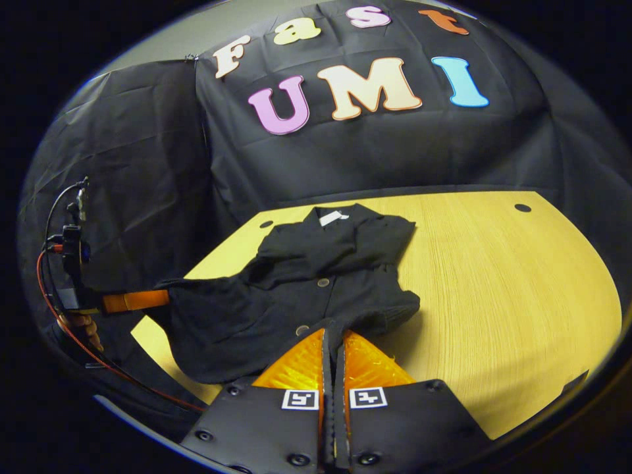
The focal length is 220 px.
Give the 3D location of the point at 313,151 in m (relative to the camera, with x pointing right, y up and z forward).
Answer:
(-0.014, 0.438, 0.913)

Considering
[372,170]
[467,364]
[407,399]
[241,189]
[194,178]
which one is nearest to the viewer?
[407,399]

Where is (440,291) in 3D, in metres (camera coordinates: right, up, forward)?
(0.186, -0.088, 0.276)

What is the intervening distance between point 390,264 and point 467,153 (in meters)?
0.717

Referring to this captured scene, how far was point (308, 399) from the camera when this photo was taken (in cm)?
5.9

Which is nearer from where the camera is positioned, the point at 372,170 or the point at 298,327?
the point at 298,327

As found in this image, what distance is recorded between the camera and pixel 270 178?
42.33 inches

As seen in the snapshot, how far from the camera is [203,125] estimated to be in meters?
0.993

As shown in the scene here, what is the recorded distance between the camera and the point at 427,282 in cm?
30.4

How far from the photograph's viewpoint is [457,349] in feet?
0.590

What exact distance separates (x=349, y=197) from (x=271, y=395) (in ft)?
3.191

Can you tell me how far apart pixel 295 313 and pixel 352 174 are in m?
0.773

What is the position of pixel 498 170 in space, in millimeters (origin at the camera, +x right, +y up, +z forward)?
(754, 346, 632)

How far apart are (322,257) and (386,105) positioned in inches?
29.34

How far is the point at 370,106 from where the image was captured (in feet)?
2.300

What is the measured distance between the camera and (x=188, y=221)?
995 millimetres

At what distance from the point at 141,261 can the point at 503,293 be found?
1.161 m

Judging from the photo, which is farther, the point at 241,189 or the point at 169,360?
the point at 241,189

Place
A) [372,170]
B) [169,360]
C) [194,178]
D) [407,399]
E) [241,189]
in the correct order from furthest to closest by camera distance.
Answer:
[241,189] → [194,178] → [372,170] → [169,360] → [407,399]

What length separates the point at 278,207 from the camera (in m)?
1.160

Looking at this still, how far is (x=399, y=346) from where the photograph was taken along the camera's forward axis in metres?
0.217

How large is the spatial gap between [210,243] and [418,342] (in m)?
1.178

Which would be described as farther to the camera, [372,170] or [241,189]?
[241,189]
